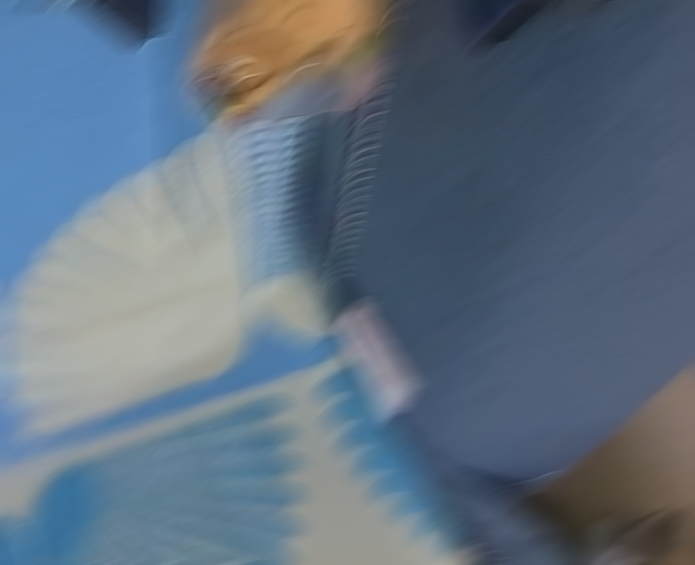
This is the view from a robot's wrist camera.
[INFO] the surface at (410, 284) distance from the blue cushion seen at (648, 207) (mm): 112
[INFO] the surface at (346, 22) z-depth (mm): 173
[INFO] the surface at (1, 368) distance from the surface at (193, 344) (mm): 98
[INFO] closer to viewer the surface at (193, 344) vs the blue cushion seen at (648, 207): blue cushion seen at (648, 207)
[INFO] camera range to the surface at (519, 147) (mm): 176
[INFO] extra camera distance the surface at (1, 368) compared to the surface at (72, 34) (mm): 101
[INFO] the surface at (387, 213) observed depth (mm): 255
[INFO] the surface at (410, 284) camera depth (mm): 258
